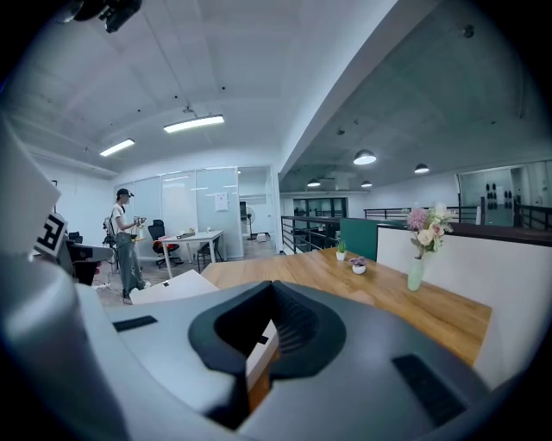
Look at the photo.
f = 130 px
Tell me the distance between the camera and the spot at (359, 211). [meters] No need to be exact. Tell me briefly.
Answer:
Roughly 5.1 m.
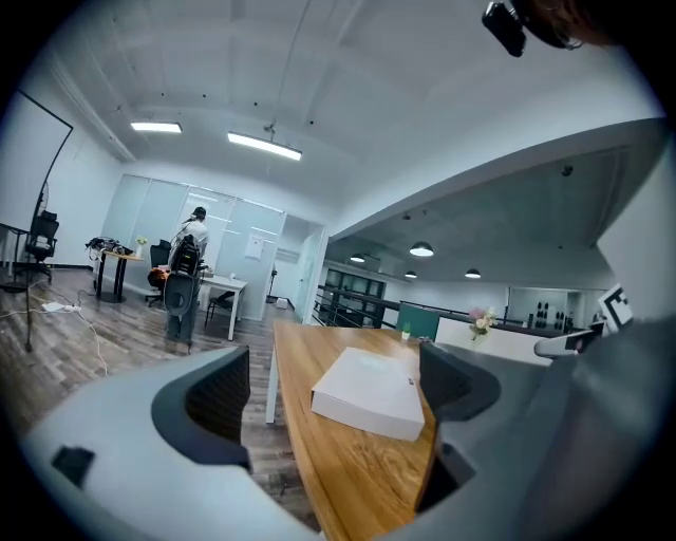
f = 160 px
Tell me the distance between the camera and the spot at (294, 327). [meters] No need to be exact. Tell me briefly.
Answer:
Roughly 0.9 m.
